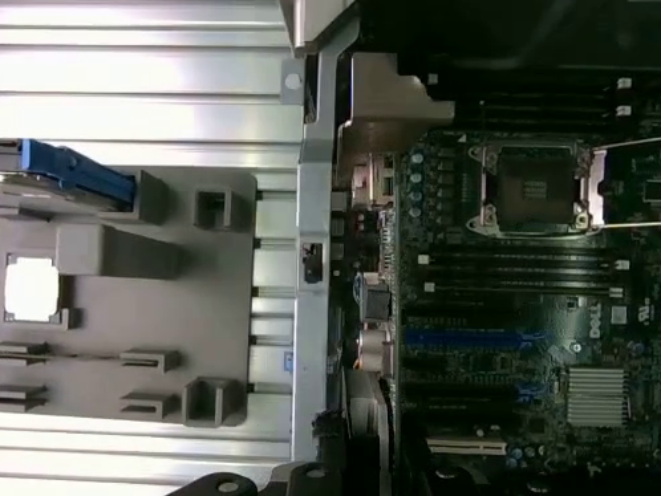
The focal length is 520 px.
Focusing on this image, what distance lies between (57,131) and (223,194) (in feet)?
0.560

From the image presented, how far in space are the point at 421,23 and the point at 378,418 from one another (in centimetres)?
28.8

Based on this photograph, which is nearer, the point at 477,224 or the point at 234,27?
the point at 477,224

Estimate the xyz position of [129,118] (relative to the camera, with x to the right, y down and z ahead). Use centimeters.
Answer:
(-16.8, -10.8, 44.6)

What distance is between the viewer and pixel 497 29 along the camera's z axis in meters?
0.355

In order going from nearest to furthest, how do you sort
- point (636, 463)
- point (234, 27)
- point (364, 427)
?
point (364, 427) < point (636, 463) < point (234, 27)

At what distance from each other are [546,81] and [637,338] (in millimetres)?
210

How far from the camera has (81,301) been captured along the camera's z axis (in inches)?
16.95

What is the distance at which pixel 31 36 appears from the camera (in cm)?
45.7

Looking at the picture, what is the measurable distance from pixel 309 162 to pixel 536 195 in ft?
0.713

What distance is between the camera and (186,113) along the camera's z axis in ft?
1.451

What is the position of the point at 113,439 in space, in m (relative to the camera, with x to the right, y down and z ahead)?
(-0.182, 0.161, 0.429)

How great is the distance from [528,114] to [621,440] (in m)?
0.261

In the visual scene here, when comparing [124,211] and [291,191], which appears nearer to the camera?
[124,211]

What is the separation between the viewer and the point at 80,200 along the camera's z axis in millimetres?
349

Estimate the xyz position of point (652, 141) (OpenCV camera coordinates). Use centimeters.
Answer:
(22.9, -7.6, 36.9)

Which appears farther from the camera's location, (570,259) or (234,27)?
(234,27)

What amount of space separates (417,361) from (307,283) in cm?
17.5

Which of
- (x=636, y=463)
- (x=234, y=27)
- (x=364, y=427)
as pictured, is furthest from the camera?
(x=234, y=27)

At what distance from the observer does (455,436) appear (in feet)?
1.281

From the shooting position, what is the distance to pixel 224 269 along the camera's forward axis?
42.6 cm

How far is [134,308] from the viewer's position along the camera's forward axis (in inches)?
16.83

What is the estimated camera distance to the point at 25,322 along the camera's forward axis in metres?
0.418
